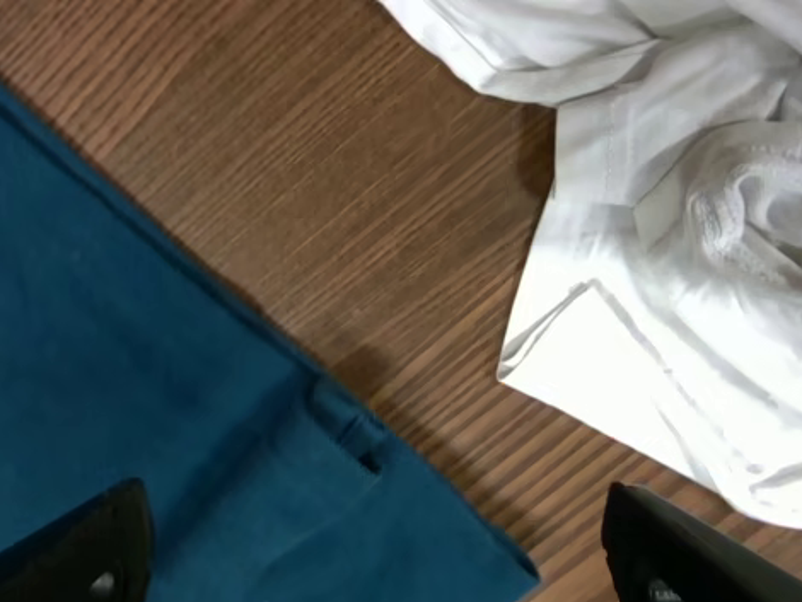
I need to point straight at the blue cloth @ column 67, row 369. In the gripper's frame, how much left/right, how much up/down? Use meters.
Left: 0.115 metres; down: 0.031 metres.

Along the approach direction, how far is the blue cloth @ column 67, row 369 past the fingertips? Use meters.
0.096 metres.

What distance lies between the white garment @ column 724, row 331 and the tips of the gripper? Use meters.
0.141 metres.

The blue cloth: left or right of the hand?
Left.

